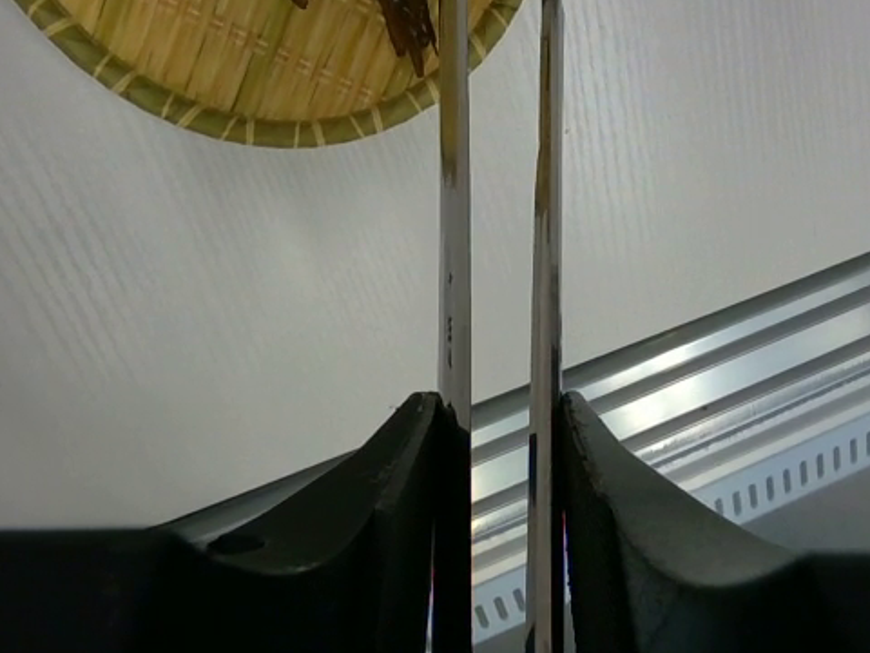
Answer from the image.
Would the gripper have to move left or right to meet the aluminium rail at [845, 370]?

right

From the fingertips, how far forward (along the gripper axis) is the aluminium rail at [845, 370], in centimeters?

14

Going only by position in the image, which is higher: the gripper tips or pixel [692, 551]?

the gripper tips

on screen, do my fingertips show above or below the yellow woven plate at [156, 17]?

below

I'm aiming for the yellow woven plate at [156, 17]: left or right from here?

left

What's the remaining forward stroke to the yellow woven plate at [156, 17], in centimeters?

13

